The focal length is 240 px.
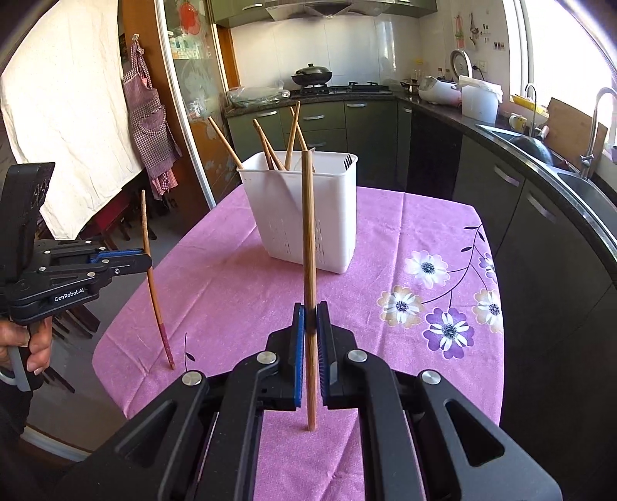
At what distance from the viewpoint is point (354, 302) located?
299 mm

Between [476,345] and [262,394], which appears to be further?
[476,345]

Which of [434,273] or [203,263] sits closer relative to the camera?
[434,273]

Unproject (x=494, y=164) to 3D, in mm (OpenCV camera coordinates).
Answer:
(631, -302, 568)

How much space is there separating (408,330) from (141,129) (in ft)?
4.737

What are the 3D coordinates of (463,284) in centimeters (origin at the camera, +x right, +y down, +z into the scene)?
(22.8, 4.4, 28.9)

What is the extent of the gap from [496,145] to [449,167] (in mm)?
387

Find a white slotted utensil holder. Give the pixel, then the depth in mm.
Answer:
[335,215], 263 mm

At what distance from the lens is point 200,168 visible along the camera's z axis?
1.214 meters

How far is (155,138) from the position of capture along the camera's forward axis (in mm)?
1008

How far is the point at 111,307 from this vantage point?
1260mm

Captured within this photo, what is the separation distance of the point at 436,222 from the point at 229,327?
0.391 m

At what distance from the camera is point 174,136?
42.43 inches

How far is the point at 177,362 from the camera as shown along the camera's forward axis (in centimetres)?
25.8

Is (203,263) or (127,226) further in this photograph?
(127,226)

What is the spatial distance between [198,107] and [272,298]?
4.702ft

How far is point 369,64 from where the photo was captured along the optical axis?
1.567m

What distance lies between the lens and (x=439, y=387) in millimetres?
60
